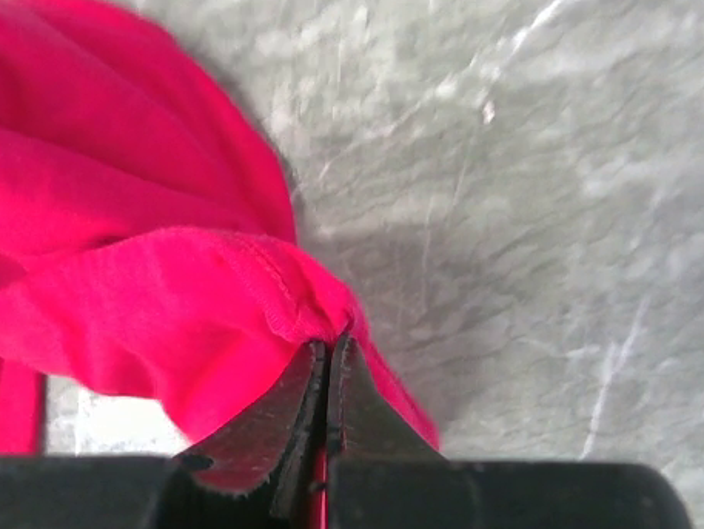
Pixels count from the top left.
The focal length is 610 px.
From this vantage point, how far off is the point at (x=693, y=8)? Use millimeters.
Maybe 236mm.
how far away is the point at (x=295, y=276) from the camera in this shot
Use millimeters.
156mm or so.
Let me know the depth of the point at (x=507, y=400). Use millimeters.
Roughly 260mm.
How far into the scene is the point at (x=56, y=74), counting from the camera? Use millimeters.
Around 210mm.
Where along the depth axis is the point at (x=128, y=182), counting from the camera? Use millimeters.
It's roughly 217mm from the lens.
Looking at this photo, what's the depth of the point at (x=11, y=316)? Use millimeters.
Estimated at 228mm.
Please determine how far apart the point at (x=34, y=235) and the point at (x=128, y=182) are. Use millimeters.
It's about 37mm.
